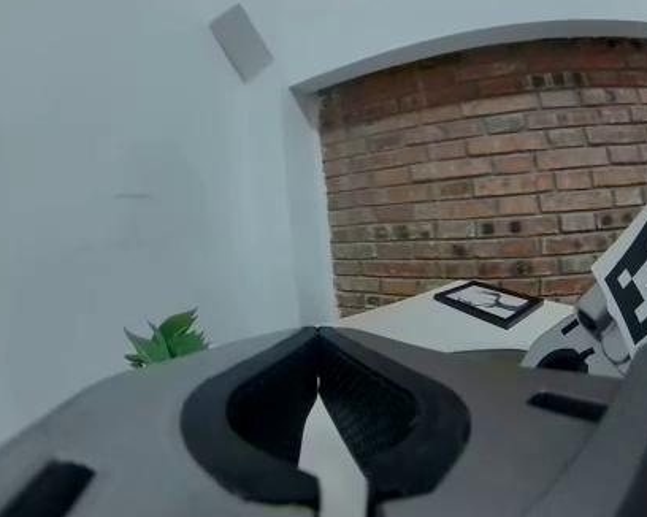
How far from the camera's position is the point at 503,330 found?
0.39 meters

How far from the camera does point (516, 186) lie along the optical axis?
553 mm

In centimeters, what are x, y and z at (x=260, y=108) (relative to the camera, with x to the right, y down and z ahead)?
(-20.1, -47.4, 65.0)

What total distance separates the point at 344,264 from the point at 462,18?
2.744ft

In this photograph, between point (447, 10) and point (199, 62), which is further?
point (199, 62)

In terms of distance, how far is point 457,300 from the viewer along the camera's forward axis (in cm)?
52.8

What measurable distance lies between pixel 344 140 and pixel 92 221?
75.3 centimetres

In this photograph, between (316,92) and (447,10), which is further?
(316,92)

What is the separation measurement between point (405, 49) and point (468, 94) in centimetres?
23.6

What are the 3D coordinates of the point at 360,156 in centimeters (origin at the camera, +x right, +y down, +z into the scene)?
(12.8, -33.8, 74.2)

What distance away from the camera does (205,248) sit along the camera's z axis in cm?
60.2

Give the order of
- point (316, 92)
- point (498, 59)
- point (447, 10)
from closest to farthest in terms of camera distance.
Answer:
1. point (447, 10)
2. point (498, 59)
3. point (316, 92)

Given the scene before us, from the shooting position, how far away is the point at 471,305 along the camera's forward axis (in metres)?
0.49

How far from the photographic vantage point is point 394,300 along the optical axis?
798 mm

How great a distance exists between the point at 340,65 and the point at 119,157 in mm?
631

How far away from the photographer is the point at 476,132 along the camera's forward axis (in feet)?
1.86

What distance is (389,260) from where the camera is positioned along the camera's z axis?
0.78 metres

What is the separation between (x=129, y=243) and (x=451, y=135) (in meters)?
0.89

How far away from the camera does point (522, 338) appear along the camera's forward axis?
1.155 ft

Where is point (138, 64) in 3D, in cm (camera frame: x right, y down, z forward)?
(-45.4, -45.0, 36.4)

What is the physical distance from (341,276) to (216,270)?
1.421 feet

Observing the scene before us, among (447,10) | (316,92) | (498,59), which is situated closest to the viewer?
(447,10)

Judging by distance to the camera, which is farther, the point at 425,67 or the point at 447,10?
the point at 425,67
